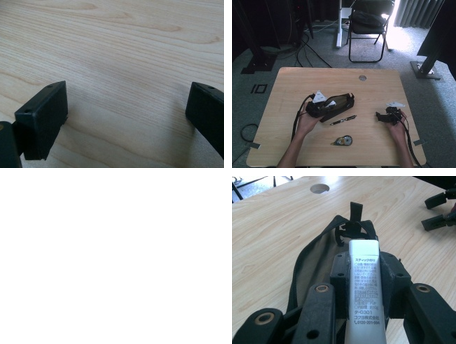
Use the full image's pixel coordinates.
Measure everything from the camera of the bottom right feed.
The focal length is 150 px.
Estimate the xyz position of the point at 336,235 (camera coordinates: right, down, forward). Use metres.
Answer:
(-0.012, -0.042, 0.259)

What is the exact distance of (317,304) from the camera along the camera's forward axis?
6.3cm

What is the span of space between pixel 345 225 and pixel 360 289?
17.4cm

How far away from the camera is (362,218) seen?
325 millimetres

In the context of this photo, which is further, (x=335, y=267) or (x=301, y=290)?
(x=301, y=290)

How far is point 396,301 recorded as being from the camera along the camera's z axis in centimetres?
7.8

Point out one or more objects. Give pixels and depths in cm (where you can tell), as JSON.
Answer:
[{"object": "black pencil pouch", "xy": [317, 256]}, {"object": "white glue stick", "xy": [363, 288], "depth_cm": 9.2}]

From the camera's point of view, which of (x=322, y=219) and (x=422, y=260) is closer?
(x=422, y=260)

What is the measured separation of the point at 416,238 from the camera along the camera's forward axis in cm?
29.4

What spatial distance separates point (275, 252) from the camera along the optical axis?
0.27m

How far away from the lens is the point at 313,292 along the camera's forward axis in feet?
0.23

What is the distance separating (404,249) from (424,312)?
0.24 m

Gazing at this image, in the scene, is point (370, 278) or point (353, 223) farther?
point (353, 223)

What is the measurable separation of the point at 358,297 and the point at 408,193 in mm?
393

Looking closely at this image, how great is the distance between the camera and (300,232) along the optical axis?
299 mm

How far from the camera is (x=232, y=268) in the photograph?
9.78 inches

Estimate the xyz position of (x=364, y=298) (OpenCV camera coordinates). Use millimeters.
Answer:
(12, 23, 89)
